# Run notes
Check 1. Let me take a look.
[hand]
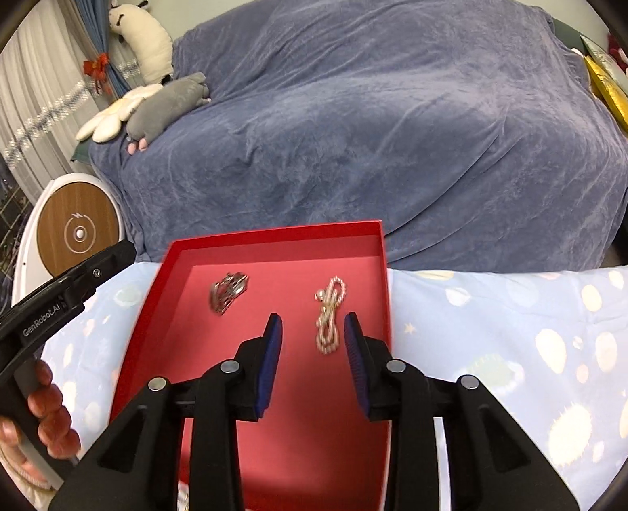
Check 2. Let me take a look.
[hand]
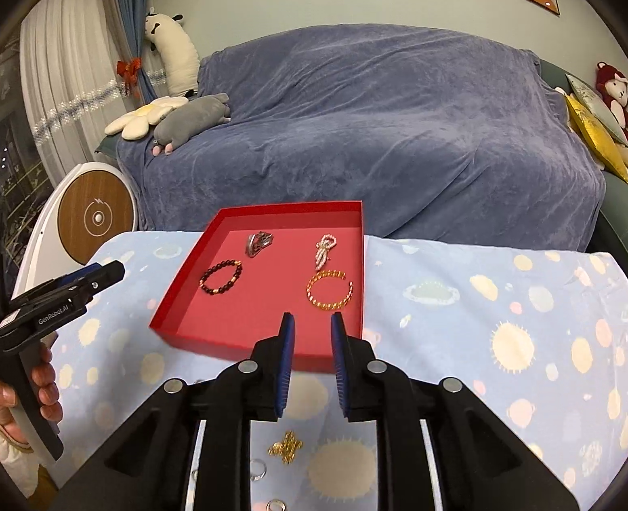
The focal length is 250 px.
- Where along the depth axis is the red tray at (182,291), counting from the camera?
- 30.8 centimetres
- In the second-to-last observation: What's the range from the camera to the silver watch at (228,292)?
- 24.9 centimetres
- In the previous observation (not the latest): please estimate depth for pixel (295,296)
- 24.2 centimetres
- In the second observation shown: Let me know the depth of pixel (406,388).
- 6.5 centimetres
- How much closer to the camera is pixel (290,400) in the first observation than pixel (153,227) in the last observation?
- 93.0 centimetres
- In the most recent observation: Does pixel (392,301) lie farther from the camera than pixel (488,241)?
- no
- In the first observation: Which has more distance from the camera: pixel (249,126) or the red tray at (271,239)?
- pixel (249,126)
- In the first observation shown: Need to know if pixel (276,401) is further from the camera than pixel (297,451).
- yes
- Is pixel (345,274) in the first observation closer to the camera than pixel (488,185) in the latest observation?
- yes
